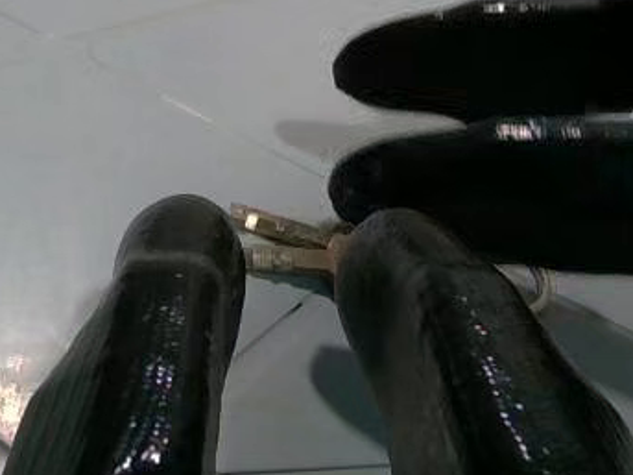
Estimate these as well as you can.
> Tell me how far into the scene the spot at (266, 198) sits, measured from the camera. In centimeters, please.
17.3
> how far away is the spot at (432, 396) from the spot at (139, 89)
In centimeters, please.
14.4
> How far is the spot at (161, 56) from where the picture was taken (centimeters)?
21.2
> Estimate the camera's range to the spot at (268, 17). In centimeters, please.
26.5
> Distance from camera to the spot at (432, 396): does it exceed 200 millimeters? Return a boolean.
false
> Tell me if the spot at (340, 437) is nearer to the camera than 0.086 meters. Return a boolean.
false
